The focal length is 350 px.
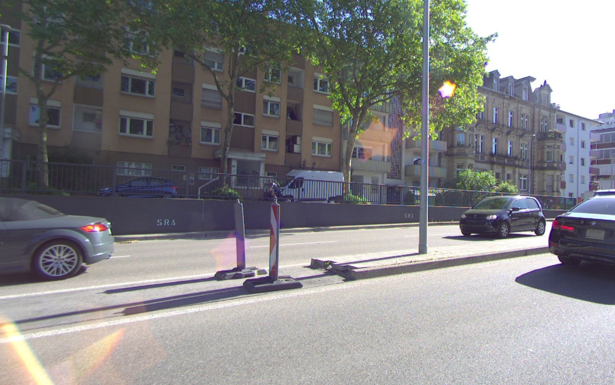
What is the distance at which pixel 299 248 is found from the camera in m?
9.26

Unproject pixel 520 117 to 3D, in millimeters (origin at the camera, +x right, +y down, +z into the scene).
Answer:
(29646, -10033, 47086)

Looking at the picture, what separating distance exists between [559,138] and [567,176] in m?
5.94

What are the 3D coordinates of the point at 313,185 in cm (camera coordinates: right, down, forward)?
(44, -48, 2407)

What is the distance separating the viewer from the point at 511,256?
24.6 ft

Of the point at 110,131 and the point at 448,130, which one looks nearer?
the point at 110,131

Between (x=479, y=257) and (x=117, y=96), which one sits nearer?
(x=479, y=257)

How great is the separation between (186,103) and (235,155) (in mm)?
5163

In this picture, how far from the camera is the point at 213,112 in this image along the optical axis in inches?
1057

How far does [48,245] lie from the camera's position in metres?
5.86

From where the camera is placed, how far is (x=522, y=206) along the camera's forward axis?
12519 millimetres

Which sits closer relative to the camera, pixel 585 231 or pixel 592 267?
pixel 585 231

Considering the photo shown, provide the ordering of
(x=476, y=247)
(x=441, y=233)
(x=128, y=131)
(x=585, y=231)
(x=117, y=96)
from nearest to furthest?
(x=585, y=231), (x=476, y=247), (x=441, y=233), (x=117, y=96), (x=128, y=131)

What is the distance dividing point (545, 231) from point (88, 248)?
26.8 ft

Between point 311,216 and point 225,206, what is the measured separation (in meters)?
3.93

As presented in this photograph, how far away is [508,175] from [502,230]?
1532 inches

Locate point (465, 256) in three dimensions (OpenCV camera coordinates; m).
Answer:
(3.22, 1.26, 7.01)

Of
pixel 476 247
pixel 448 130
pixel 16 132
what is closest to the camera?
pixel 476 247

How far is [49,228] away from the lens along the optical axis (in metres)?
5.88

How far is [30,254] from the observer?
18.9 feet

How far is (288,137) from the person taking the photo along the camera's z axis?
104 ft

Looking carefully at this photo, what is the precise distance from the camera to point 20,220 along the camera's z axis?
5.82m

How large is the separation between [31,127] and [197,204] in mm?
15767
